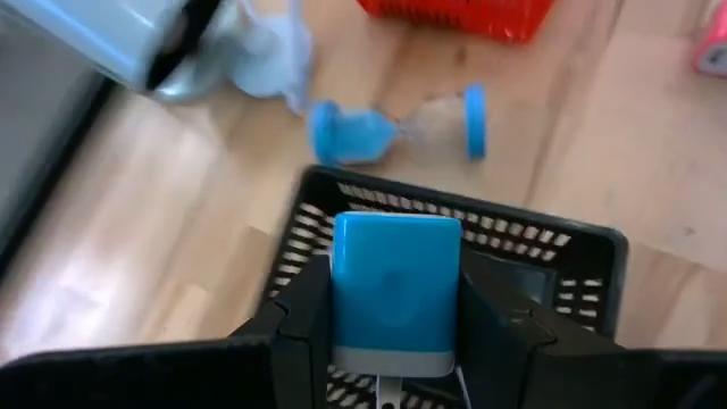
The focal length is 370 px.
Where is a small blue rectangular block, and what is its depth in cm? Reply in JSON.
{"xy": [394, 289], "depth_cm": 8.5}
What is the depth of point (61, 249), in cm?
29.4
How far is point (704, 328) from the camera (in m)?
0.180
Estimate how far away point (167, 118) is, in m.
0.301
